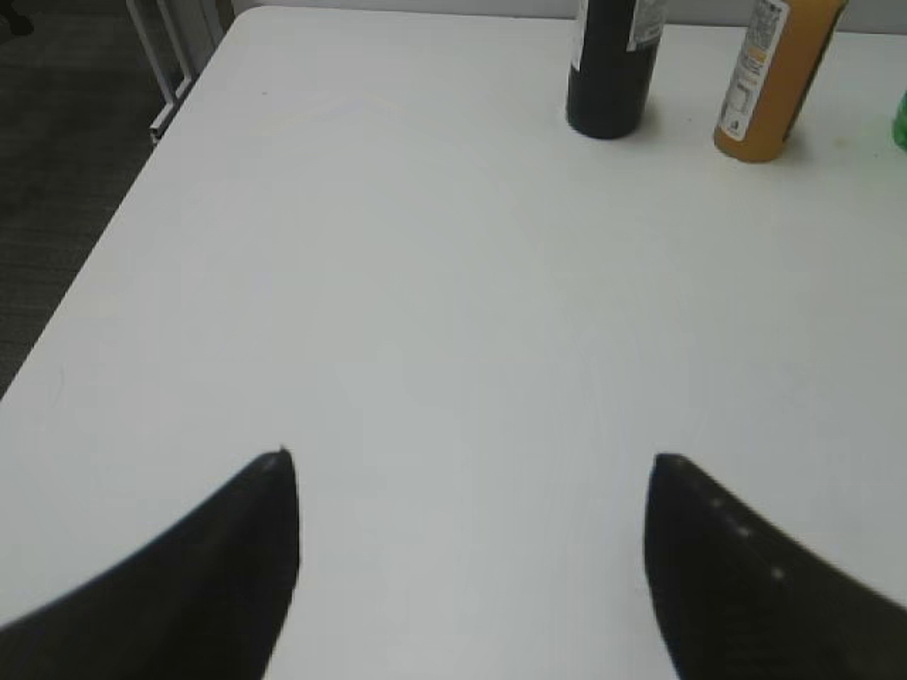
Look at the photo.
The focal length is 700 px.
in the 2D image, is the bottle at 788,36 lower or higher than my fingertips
higher
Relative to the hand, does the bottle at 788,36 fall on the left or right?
right
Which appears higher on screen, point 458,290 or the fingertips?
point 458,290
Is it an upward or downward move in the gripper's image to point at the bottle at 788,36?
up
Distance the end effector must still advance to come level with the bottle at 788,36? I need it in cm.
37.7
